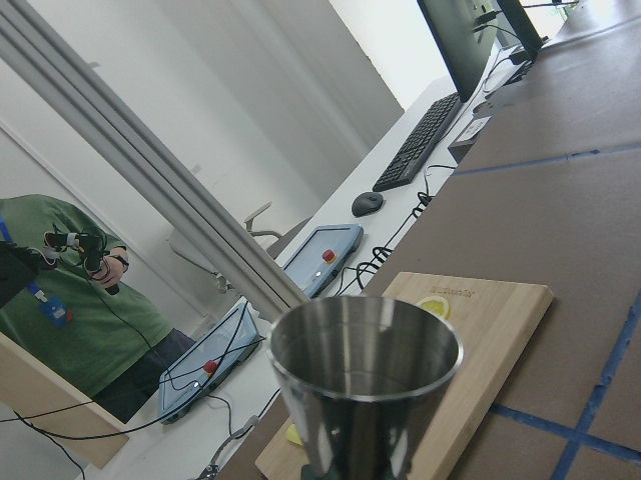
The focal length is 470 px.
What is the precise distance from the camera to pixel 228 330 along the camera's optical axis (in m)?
1.169

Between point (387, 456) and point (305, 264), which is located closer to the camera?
point (387, 456)

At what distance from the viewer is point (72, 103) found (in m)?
0.516

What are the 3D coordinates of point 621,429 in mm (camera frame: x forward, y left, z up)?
(354, -230, -143)

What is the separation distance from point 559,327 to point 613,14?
2.609 feet

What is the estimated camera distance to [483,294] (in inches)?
21.23

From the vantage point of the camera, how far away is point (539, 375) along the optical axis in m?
0.434

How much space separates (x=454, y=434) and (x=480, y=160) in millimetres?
543

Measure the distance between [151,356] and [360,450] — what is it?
142.6 centimetres

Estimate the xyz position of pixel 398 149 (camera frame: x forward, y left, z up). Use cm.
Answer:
(146.9, -24.3, 29.4)

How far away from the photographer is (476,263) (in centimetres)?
61.9

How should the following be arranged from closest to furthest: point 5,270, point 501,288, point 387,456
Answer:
point 387,456, point 501,288, point 5,270

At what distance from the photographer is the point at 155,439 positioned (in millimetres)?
1052

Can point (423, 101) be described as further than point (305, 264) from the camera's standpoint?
Yes

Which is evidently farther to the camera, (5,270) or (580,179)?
(5,270)

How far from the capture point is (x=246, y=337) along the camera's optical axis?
107.7 centimetres

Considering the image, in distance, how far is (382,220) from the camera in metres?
1.151

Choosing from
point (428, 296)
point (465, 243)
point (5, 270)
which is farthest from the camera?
point (5, 270)

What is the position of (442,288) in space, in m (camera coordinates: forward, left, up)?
(0.596, -0.155, -0.059)

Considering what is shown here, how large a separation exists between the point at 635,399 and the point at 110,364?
1349 mm

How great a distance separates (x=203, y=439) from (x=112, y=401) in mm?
586

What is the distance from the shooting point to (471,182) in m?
0.793

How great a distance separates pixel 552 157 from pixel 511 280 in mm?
251
